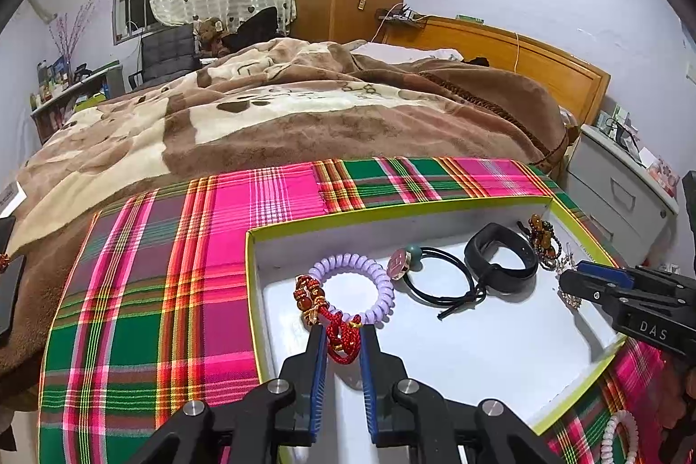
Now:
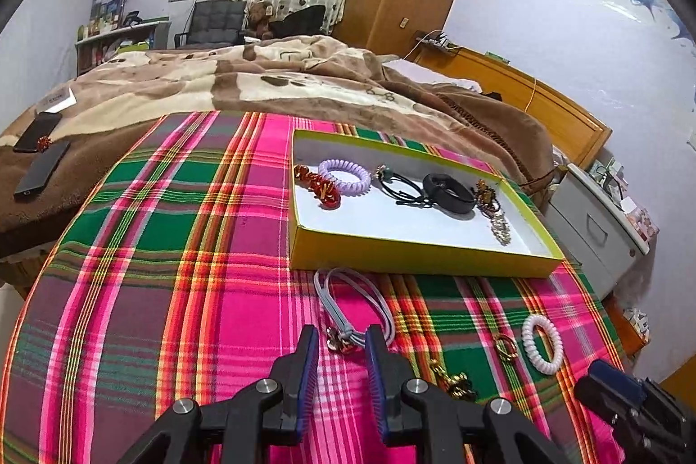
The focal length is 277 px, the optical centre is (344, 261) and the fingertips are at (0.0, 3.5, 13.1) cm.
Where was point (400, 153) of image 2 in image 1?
[426, 213]
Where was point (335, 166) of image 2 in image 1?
[330, 271]
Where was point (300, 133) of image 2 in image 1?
[272, 227]
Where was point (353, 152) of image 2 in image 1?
[356, 234]
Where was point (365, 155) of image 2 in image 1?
[373, 235]
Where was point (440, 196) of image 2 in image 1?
[499, 279]
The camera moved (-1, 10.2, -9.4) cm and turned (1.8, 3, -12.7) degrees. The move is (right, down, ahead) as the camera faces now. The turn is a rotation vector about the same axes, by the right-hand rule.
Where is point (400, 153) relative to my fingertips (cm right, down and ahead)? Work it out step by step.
In image 1: (426, 213)
Lens distortion: too large to triangulate
Depth ≈ 28.2 cm
Right of the camera ≈ 6.1 cm
Down from the camera ≈ -11.7 cm
Offset = (right, down, depth) - fingertips = (6.1, -11.7, 28.2) - (0.0, 3.5, 13.1) = (6.1, -15.2, 15.1) cm
Is that point where the fingertips would close? no
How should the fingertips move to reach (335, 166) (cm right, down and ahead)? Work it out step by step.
In image 1: (330, 271)
Lens distortion: small
Corrected for the turn = (330, 271) rotated by (-1.8, -3, 12.7) degrees = (313, 275)
Shift in y = 275 - 166 = 109 px
Pixels from centre = 275 - 261 = 14 px
Depth = (focal length × move down - pixels from centre × move ahead) / shift = (277 × 10.2 - 14 × (-9.4)) / 109 = (2825.4 - (-131.6)) / 109 = 2957 / 109 = 27.1 cm
Right of the camera ≈ -0.9 cm
Down from the camera ≈ -9.7 cm
Offset = (right, down, depth) - fingertips = (-0.9, -9.7, 27.1) - (0.0, 3.5, 13.1) = (-0.9, -13.2, 14.0) cm
Is that point where the fingertips would close? no
